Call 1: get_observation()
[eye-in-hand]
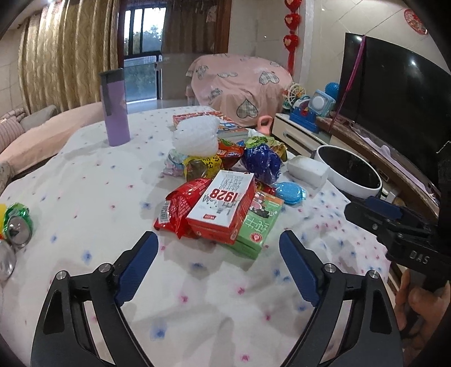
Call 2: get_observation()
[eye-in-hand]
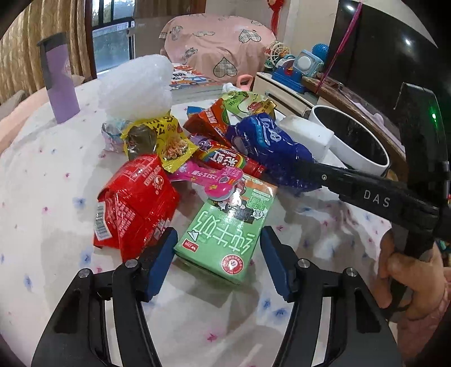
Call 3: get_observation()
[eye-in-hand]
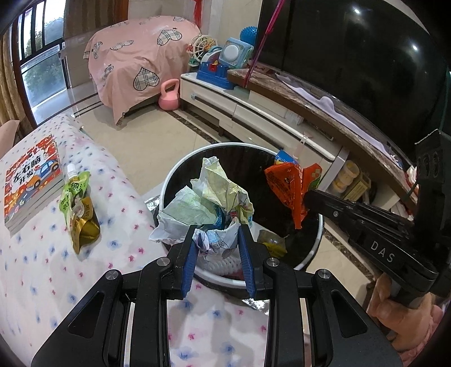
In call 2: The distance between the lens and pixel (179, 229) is 14.1 centimetres.
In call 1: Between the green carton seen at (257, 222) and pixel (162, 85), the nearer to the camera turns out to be the green carton seen at (257, 222).
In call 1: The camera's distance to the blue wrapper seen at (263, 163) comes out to 24.3 centimetres.
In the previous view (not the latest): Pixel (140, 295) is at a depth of 6.2 centimetres.
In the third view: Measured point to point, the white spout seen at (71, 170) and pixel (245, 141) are 89.6 centimetres apart.
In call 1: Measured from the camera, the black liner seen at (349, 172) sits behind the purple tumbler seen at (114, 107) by 8.5 centimetres.
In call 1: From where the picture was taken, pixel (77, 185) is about 25.7 centimetres away.
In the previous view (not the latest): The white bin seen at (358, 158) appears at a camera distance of 20.5 centimetres.
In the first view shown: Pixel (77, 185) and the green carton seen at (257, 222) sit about 32.8 centimetres from each other.
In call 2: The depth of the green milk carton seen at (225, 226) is 11.5 centimetres.
